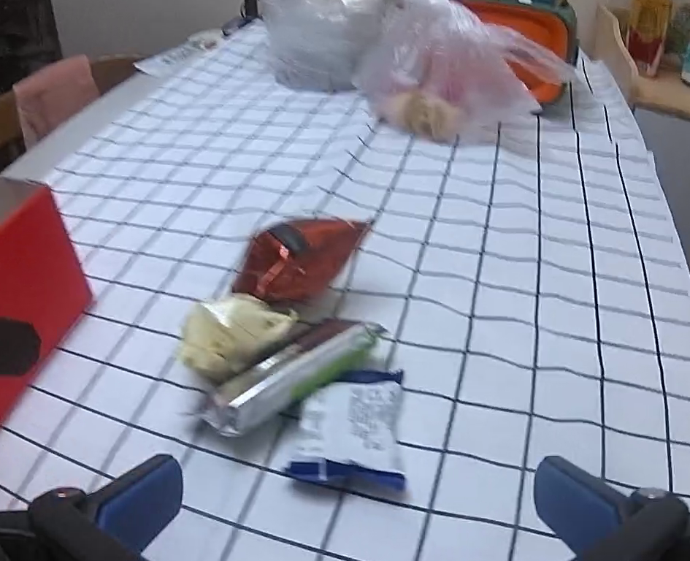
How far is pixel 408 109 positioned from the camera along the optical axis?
58.3cm

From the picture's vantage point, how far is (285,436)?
303 mm

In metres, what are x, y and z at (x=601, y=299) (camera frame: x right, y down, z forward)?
(0.194, 0.011, 0.381)

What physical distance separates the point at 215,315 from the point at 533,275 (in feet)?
0.787

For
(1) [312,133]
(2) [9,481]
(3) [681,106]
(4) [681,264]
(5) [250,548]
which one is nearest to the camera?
(5) [250,548]

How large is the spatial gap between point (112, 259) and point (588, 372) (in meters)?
0.386

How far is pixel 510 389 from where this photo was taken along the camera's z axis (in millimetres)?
321

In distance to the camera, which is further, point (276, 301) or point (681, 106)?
point (681, 106)

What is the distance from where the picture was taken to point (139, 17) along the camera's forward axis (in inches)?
43.23

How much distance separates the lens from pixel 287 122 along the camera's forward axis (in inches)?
24.83

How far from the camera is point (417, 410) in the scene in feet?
1.026

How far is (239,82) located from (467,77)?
369 mm

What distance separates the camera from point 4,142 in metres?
0.798

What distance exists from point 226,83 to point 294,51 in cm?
12.4

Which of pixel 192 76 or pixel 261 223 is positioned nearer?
pixel 261 223

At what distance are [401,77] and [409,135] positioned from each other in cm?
6.7

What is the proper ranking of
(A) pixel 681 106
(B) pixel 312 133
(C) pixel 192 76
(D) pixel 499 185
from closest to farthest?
(D) pixel 499 185
(B) pixel 312 133
(A) pixel 681 106
(C) pixel 192 76

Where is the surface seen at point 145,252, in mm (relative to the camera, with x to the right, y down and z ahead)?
(-171, -26, 446)

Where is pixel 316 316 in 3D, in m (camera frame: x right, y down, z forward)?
(-0.020, 0.025, 0.378)

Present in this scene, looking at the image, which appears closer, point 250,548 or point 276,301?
point 250,548

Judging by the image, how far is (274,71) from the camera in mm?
756

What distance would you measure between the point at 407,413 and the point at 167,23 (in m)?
1.121

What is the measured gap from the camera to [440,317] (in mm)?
370
